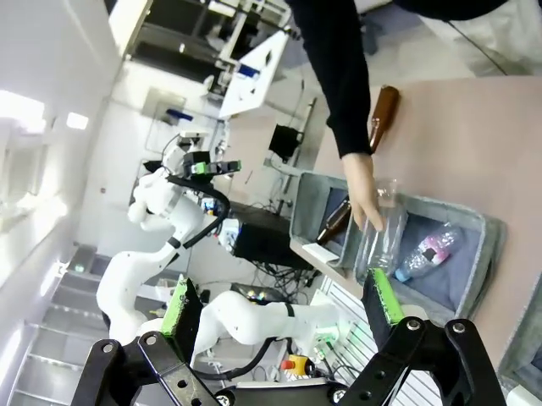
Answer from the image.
Seen from the camera, of the surface at (226, 151) and the surface at (107, 82) the further one is the surface at (107, 82).
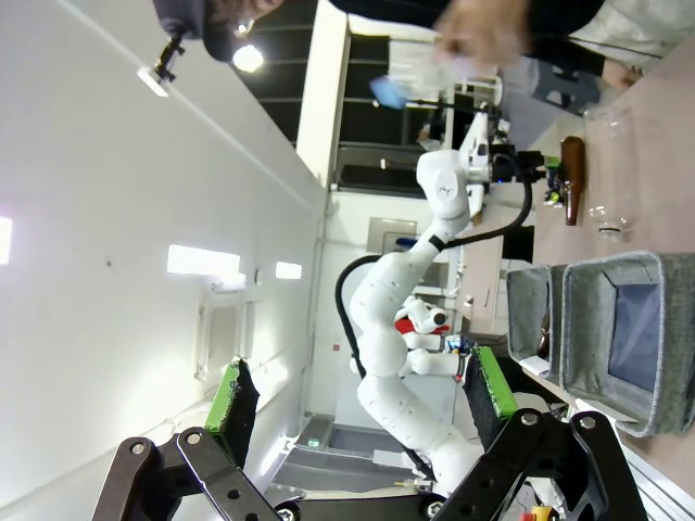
Seen from the camera, of the surface at (154, 45) and the surface at (45, 354) the further one is the surface at (154, 45).
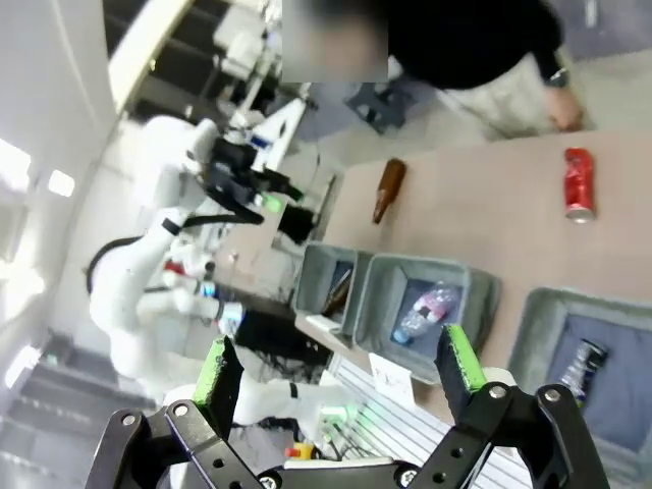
Seen from the camera, of the surface at (571, 38) and the surface at (232, 176) the further one is the surface at (571, 38).
